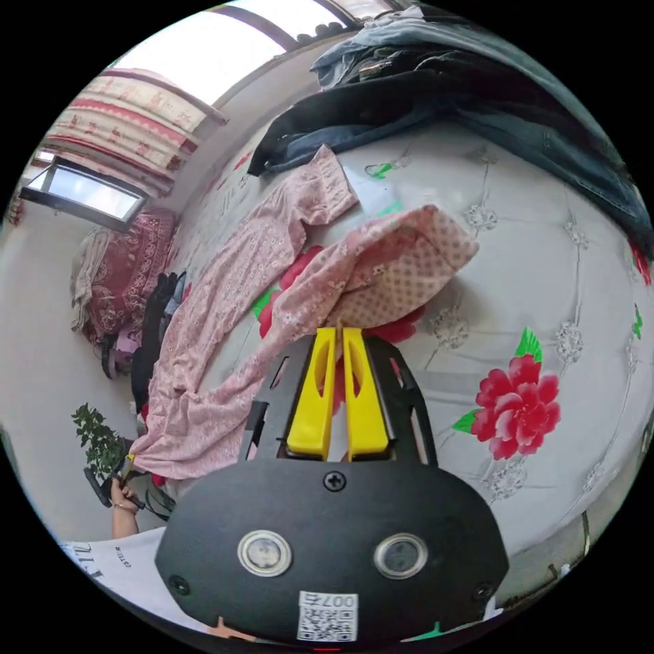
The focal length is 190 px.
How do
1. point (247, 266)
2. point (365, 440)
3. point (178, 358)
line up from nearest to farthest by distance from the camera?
1. point (365, 440)
2. point (247, 266)
3. point (178, 358)

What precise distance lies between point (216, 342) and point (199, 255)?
0.393 m

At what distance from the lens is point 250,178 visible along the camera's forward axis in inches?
17.28

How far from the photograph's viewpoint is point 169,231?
996 mm

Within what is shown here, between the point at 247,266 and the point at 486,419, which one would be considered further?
the point at 247,266

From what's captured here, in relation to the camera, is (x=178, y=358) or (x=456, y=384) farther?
(x=178, y=358)

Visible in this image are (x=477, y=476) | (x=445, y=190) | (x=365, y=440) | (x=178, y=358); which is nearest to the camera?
(x=365, y=440)

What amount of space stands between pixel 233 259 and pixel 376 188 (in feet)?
0.941

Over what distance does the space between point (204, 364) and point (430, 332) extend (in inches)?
14.25

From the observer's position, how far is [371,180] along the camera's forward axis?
0.642 feet

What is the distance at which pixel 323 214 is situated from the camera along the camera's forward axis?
0.704 ft

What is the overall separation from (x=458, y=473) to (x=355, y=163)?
15.05 inches

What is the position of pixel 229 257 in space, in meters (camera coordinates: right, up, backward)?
(-0.203, 0.157, -0.342)

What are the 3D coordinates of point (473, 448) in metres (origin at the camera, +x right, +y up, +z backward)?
(0.103, -0.081, -0.100)

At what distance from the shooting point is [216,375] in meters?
0.290

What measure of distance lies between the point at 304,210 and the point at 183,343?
396 millimetres

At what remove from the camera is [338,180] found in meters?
0.226

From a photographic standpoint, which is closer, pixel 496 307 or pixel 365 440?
pixel 365 440

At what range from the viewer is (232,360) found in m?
0.268

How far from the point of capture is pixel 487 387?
105 mm

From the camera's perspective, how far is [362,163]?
0.211 m

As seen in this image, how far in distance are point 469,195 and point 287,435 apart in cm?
24.2

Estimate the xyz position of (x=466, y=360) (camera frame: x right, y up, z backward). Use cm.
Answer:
(9.9, -1.8, -11.7)
